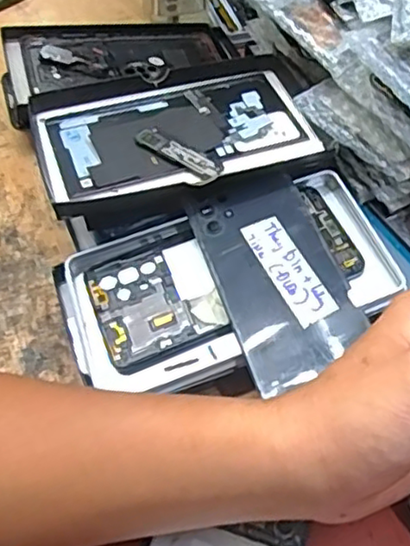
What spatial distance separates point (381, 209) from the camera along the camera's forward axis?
42.8cm

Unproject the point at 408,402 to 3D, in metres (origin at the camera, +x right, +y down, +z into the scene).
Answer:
(0.075, 0.047, 0.240)

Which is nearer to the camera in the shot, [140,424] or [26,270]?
[140,424]

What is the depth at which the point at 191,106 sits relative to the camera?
0.435m

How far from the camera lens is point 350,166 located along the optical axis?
0.427 meters

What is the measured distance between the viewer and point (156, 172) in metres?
0.398

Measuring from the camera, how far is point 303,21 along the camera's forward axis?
394mm

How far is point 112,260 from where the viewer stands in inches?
15.68

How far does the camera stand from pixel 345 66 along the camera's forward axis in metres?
0.385

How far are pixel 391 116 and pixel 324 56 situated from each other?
0.061m

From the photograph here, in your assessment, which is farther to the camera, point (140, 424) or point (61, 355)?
point (61, 355)

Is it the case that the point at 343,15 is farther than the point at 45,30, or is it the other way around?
the point at 45,30

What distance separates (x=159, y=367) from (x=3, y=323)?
0.100 metres

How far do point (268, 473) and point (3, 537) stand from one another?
112 mm

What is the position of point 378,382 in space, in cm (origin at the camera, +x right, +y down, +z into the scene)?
(6.7, 4.1, 25.0)

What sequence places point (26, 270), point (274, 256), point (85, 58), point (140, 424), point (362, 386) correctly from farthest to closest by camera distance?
point (85, 58), point (26, 270), point (274, 256), point (140, 424), point (362, 386)

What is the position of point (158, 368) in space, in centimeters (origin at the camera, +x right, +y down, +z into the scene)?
(-2.5, 5.1, 36.3)

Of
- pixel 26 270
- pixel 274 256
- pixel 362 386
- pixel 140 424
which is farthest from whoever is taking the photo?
pixel 26 270

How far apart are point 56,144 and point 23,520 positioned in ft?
0.750

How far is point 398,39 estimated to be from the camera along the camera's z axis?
333 millimetres

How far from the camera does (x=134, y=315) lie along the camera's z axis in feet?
1.248

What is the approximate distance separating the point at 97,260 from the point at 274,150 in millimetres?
133

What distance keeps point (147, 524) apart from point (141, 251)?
0.539 ft
